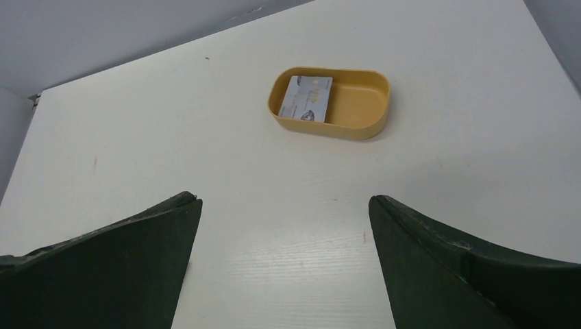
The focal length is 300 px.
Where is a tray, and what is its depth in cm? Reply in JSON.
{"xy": [356, 103], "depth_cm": 47.3}
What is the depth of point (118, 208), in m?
0.55
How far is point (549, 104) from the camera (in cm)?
38.9
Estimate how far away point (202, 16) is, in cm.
64.7
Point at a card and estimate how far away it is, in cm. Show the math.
Location: (307, 99)
Edges: (285, 93), (328, 100)
Apparent size = √((328 - 285)² + (100 - 93)²) = 44 px
Actual size ≈ 7.4 cm
Distance from the camera = focal length × actual size / apparent size = 300 × 7.4 / 44 = 50.5 cm
